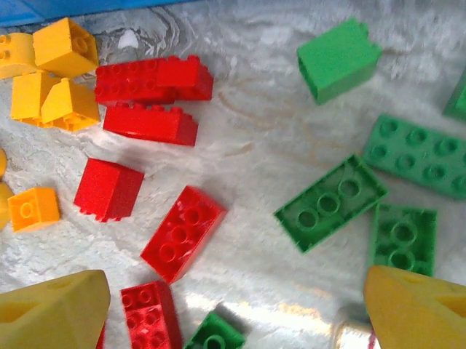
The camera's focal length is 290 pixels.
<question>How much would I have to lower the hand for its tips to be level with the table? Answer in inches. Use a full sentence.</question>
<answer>The fingertips are 4.5 inches off the table.</answer>
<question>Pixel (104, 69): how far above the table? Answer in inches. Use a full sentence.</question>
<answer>Measured up from the table, pixel (104, 69) is at 0.9 inches.</answer>
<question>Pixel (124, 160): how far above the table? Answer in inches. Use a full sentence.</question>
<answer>Measured up from the table, pixel (124, 160) is at 0.0 inches.</answer>
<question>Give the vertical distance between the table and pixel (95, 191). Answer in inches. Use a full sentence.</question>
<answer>Relative to the table, the height of pixel (95, 191) is 1.3 inches.</answer>
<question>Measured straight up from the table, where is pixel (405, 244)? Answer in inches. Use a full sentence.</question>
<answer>Relative to the table, the height of pixel (405, 244) is 0.8 inches.</answer>
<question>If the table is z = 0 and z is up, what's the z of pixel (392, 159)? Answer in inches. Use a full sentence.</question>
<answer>Measured up from the table, pixel (392, 159) is at 0.8 inches.</answer>
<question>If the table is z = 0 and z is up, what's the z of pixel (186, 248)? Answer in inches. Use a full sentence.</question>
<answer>Relative to the table, the height of pixel (186, 248) is 0.7 inches.</answer>
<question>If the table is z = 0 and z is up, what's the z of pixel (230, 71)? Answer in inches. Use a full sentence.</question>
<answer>Pixel (230, 71) is 0.0 inches above the table.</answer>
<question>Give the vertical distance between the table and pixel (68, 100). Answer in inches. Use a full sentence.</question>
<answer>Measured up from the table, pixel (68, 100) is at 1.2 inches.</answer>
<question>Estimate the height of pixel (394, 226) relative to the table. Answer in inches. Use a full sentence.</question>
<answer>Relative to the table, the height of pixel (394, 226) is 0.9 inches.</answer>
